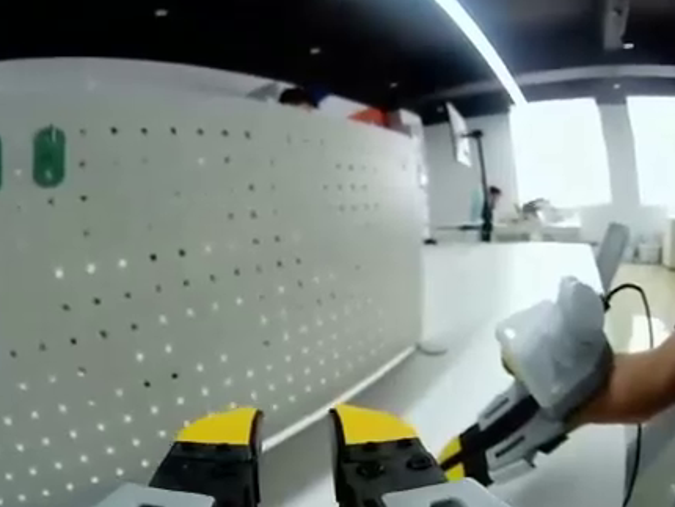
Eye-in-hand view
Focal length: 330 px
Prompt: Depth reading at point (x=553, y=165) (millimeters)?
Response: Approximately 4227 millimeters.

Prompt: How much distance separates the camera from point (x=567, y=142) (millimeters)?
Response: About 4037 millimeters from the camera.

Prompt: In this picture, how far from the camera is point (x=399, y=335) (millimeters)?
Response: 526 millimeters.

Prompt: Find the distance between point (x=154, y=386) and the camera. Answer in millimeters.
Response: About 231 millimeters.

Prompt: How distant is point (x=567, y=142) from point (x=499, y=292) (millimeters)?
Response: About 4823 millimeters.

